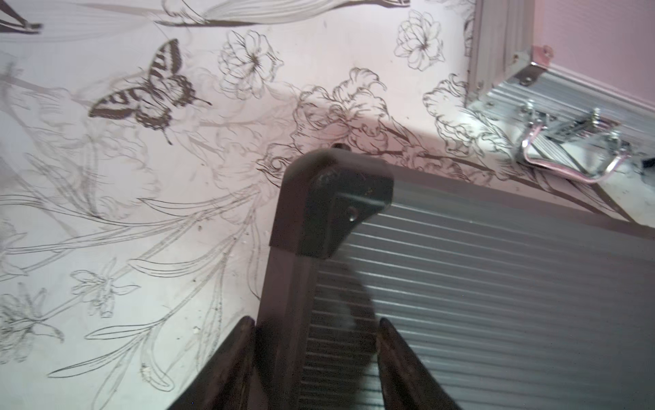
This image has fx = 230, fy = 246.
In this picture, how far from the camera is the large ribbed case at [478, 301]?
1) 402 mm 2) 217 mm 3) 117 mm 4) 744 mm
3
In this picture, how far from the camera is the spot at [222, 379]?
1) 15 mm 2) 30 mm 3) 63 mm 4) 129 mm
3
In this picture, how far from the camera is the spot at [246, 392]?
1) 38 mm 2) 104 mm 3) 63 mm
3
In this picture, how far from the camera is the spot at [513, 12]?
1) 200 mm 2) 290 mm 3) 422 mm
1
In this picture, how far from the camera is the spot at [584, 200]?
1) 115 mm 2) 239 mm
2
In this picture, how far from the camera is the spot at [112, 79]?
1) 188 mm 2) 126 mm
1
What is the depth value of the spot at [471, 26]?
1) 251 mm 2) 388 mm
1
